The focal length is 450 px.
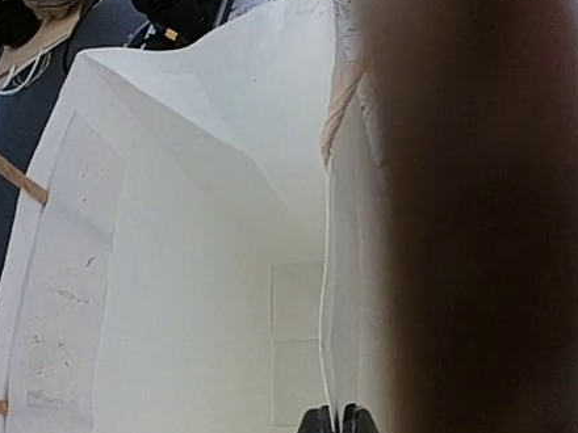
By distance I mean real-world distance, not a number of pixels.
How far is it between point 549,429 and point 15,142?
0.761 metres

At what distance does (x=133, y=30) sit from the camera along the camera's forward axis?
0.622 metres

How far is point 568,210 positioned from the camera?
324mm

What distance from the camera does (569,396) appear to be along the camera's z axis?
0.902 ft

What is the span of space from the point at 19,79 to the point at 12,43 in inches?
5.00

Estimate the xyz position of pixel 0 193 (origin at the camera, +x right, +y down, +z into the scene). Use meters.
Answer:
(-0.428, -0.029, 0.570)

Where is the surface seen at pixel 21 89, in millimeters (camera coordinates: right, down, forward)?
(-472, -213, 668)

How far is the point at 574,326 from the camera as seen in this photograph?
294 millimetres

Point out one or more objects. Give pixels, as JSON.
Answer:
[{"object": "blurred brown handle", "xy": [488, 214]}]

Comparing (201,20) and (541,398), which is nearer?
(541,398)

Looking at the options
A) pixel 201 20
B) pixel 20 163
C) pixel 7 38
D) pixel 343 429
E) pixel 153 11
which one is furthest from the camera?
pixel 7 38

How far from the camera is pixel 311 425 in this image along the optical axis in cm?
8.4

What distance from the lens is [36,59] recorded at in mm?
680

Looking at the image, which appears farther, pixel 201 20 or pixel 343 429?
pixel 201 20

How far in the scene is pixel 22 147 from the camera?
59.5 centimetres

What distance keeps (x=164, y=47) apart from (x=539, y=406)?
563 millimetres

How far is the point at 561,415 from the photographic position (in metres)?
0.272

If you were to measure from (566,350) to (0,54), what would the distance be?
1055 millimetres
